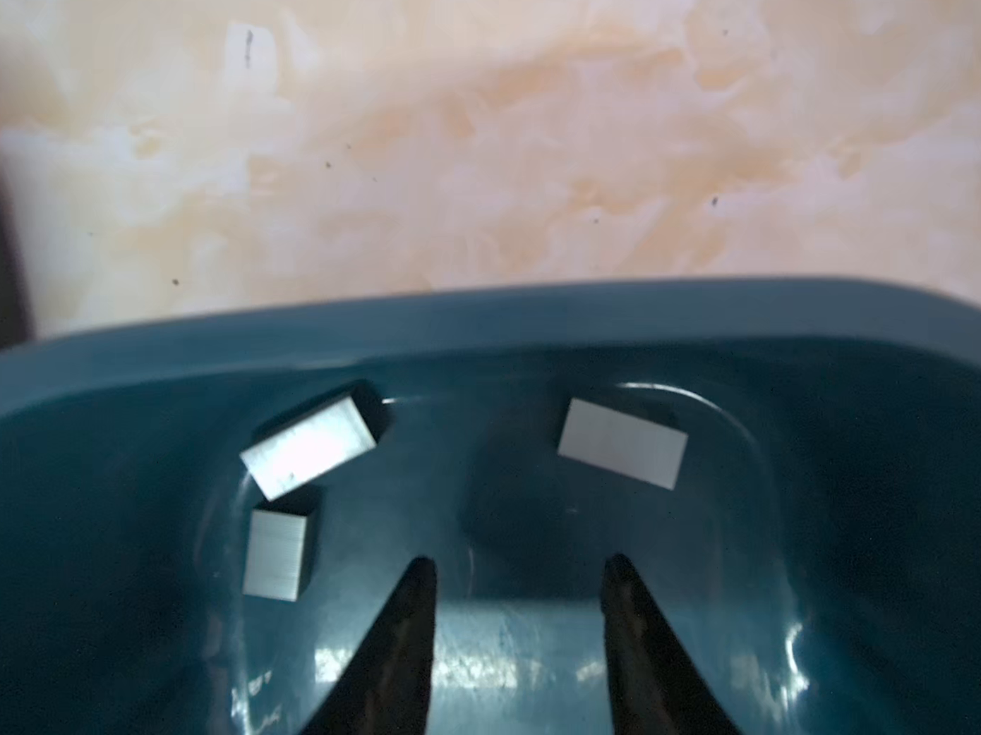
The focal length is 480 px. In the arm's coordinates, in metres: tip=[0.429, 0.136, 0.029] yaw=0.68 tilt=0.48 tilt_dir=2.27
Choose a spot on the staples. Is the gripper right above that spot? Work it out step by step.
Staples: at (307, 450)
Going straight down, the gripper lands at: (513, 549)
Error right in the image ~ -0.044 m
Error up in the image ~ 0.023 m
Image right, in the arm's axes = (cos(yaw), sin(yaw)) = (cos(0.68), sin(0.68)) = (0.778, 0.629)
Image up, in the arm's axes = (-sin(yaw), cos(yaw)) = (-0.629, 0.778)
Move = error right * image right + error up * image up = -0.044 * (0.778, 0.629) + 0.023 * (-0.629, 0.778) = (-0.049, -0.010) m
Goal = tip + move = (0.429, 0.136) + (-0.049, -0.010) = (0.380, 0.126) m
Distance to move = sqrt((-0.049)**2 + (-0.010)**2) = 0.050 m
Lined up (within 0.02 m)? 0.050 >= 0.02, so no
